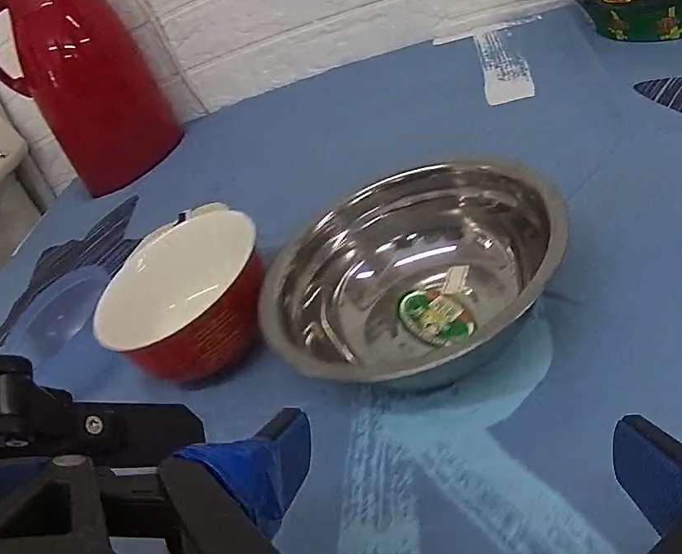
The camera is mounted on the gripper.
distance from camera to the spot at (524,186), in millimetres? 283
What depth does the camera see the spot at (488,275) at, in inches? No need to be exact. 12
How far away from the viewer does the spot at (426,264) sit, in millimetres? 322
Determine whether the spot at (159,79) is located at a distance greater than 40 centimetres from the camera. yep
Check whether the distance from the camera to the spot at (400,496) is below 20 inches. yep
